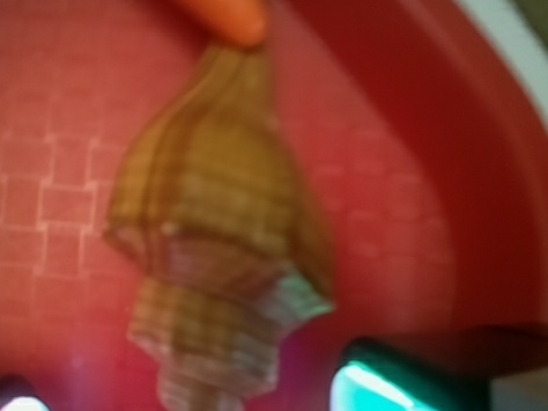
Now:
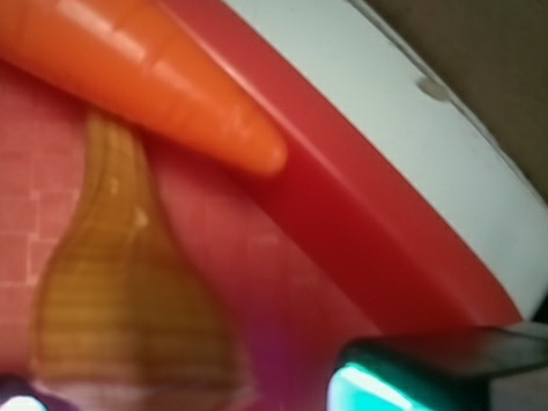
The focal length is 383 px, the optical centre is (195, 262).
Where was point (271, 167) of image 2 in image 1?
moved
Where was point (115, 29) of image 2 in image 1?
out of view
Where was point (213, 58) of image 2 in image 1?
out of view
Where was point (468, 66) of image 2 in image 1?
out of view
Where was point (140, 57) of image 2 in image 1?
out of view
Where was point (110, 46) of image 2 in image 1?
out of view
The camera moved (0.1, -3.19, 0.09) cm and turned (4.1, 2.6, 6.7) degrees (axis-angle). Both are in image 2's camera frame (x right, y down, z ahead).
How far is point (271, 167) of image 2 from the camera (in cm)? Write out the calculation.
In image 1: it moved, so can't triangulate
Estimated depth ≈ 6.3 cm
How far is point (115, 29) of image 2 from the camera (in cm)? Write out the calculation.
In image 1: out of view, so can't triangulate
Estimated depth ≈ 5.5 cm
